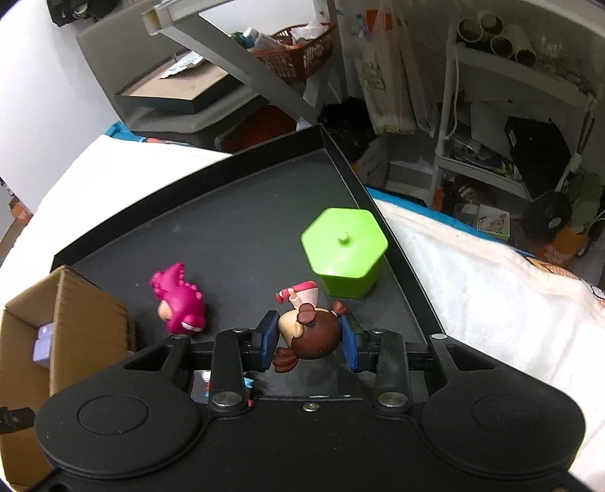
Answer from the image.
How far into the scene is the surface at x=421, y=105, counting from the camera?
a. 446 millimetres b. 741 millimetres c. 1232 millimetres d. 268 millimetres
a
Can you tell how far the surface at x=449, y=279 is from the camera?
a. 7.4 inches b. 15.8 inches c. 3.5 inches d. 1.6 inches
a
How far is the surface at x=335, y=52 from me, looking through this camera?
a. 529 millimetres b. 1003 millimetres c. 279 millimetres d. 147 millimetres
a
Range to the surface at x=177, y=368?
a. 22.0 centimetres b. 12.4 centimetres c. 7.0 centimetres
c
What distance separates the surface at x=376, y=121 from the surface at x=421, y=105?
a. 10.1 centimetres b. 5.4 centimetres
a
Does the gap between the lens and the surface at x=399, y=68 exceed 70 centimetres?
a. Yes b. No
b
